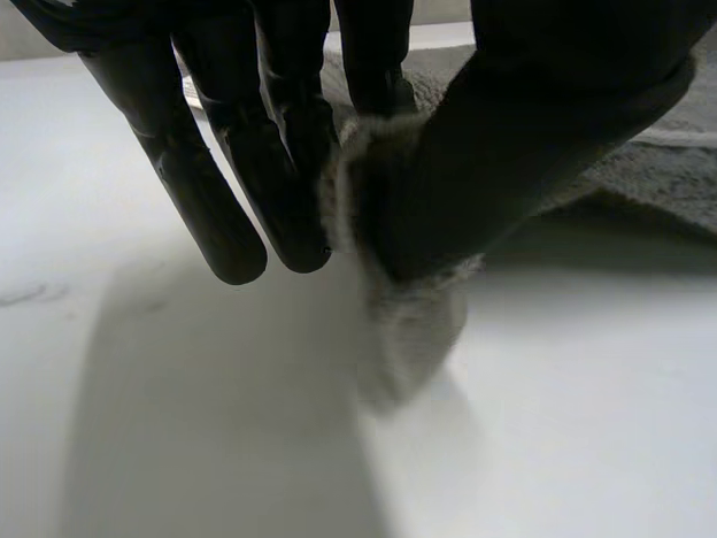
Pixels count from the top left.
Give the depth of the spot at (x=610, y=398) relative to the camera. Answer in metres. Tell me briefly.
Maybe 0.133 m.
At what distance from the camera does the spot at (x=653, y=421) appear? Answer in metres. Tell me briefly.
It's 0.128 m away.
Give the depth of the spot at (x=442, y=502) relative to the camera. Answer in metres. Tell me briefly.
Somewhere near 0.110 m.
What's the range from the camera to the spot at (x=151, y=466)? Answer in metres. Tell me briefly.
I'd say 0.116 m.
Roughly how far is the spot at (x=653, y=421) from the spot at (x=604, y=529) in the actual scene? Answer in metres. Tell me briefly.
About 0.039 m.
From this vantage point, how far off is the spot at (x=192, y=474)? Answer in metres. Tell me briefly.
0.115 m from the camera.
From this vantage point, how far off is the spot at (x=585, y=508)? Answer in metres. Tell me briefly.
It's 0.110 m away.
